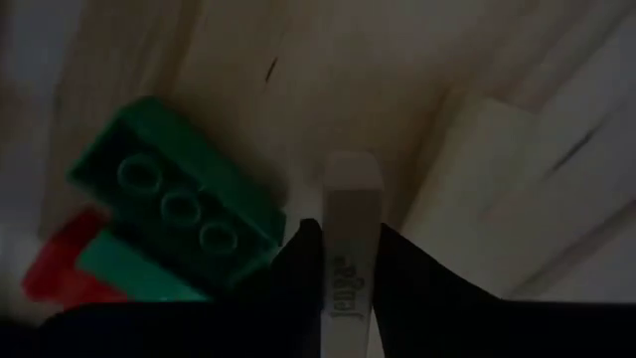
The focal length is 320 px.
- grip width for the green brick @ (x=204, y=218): 4.1 cm
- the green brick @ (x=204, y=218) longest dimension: 6.5 cm
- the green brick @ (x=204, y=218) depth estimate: 10.8 cm
